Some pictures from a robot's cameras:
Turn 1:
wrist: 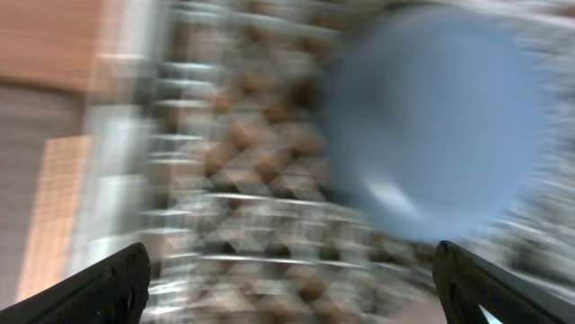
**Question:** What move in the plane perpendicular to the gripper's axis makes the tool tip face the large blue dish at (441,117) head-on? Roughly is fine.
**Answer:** right by 111 mm; up by 13 mm

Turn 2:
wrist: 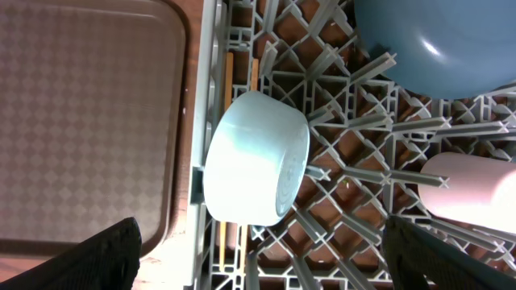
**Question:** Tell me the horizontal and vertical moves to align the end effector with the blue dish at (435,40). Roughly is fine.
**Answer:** right by 154 mm; up by 59 mm

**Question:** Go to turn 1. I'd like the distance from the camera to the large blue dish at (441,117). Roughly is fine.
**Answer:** 206 mm

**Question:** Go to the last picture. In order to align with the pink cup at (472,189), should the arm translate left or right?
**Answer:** right

